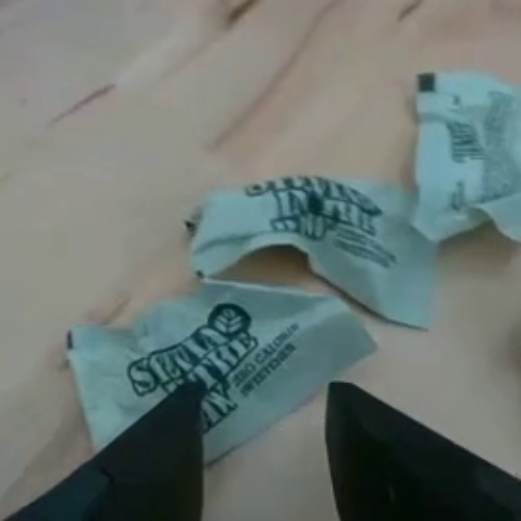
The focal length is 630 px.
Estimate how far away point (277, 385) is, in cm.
11.8
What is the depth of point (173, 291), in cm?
13.3
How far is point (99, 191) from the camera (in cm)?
14.5
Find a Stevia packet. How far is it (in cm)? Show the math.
Location: (218, 368)
Edges: (83, 415), (358, 323)
Apparent size = √((358 − 83)² + (415 − 323)²) = 290 px
Physical size ≈ 5.7 cm
Depth = focal length × physical size ÷ apparent size = 630 × 5.7 ÷ 290 = 12.4 cm
